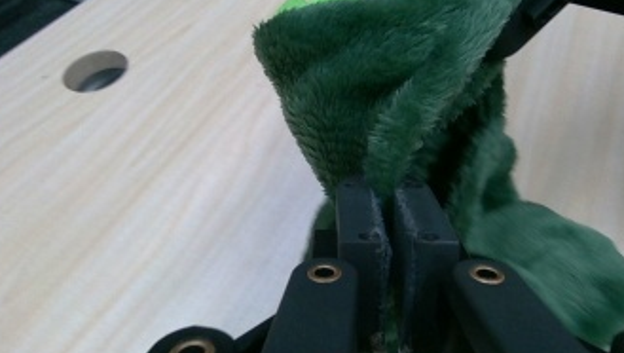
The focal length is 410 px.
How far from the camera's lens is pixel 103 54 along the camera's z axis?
35.8cm

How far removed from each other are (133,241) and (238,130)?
0.323ft

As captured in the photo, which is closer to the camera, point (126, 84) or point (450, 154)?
point (450, 154)

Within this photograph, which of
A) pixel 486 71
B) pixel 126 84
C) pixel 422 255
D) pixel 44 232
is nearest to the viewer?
pixel 422 255

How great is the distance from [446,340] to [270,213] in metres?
0.183

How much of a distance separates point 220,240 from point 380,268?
0.180 m

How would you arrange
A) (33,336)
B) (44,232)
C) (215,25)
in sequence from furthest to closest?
(215,25)
(44,232)
(33,336)

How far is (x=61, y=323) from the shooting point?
22.3cm

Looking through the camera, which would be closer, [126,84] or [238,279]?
[238,279]

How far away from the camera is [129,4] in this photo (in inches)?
15.53

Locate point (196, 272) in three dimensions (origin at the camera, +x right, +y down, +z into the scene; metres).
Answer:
(-0.063, 0.053, 0.232)

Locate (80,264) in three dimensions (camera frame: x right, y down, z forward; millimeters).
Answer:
(-130, 50, 241)

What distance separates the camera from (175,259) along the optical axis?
23.8cm

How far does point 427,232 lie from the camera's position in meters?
0.077

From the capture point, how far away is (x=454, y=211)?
0.138 meters

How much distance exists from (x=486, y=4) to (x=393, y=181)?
4.9 centimetres

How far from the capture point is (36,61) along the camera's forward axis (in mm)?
354

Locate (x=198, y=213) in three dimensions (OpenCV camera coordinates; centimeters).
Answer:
(-6.8, 2.2, 25.5)

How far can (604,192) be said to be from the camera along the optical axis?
0.239 meters

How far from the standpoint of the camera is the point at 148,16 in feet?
1.252

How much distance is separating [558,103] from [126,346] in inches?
12.31

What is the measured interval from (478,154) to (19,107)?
33.2cm

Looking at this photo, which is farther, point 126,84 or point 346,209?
point 126,84
